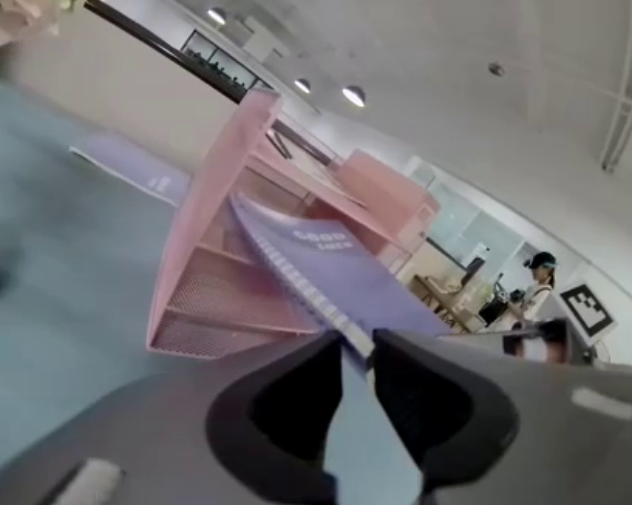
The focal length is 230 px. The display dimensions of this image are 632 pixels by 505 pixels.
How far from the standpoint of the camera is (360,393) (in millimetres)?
371

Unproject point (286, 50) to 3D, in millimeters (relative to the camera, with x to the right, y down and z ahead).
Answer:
(-912, -5105, 4659)

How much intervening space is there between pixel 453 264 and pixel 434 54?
3350 millimetres

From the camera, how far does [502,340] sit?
0.492 ft

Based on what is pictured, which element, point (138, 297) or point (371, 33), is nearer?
point (138, 297)

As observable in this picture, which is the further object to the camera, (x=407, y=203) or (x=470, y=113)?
(x=470, y=113)

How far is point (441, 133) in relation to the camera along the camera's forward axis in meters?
3.53

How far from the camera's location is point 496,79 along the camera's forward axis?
87.14 inches

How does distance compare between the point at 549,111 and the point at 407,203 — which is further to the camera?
the point at 549,111

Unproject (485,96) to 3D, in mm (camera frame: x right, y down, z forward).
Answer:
(2780, -2541, 2699)

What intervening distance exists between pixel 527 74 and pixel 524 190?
168.6 cm

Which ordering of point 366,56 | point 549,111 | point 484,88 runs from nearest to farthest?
point 549,111 → point 484,88 → point 366,56

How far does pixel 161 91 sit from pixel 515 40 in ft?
11.62

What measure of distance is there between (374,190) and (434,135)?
435.5cm

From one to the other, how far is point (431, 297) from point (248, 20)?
6.70m

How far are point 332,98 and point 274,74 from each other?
1.72 metres

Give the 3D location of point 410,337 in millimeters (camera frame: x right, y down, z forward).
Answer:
(38, 37, 91)

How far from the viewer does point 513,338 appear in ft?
0.48

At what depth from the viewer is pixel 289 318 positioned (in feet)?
0.96

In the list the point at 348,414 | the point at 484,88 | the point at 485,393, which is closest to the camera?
the point at 485,393

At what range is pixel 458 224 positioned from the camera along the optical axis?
4.56 m

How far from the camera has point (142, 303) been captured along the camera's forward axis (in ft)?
0.86

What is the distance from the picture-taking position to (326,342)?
0.322ft
